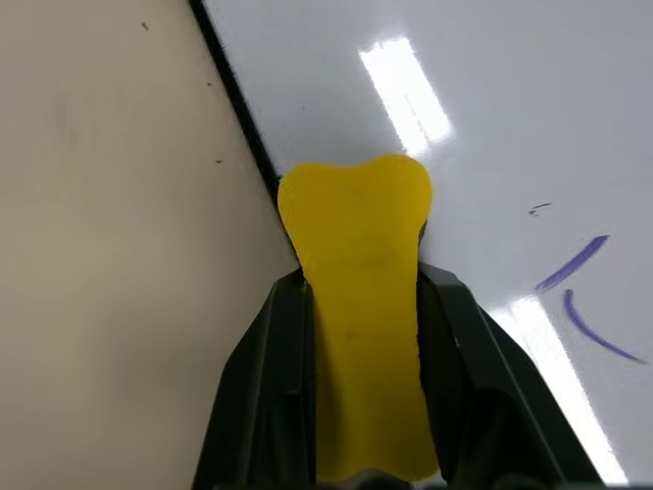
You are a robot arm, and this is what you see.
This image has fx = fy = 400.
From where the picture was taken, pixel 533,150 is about 10 centimeters away.
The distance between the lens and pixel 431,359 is 8 centimeters.
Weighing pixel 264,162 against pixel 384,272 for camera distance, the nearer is pixel 384,272.
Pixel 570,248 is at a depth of 10 centimeters.
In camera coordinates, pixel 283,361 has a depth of 7 centimeters.
